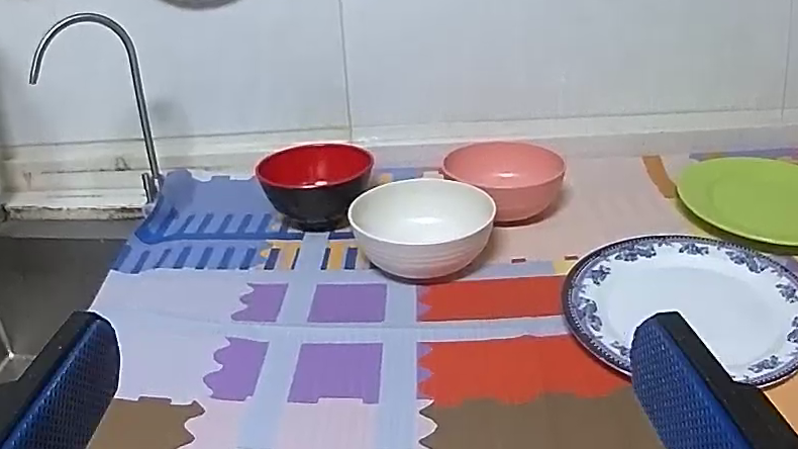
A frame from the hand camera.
Turning the camera which way, right or left, would succeed in moving the big blue-patterned plate at (743, 302) toward the centre of the frame?
a. right
b. left
a
If you counted objects on each side of the photo's vertical midline, which side's count, right or left, would include the green plate at (772, 202)?
a. left
b. right
b
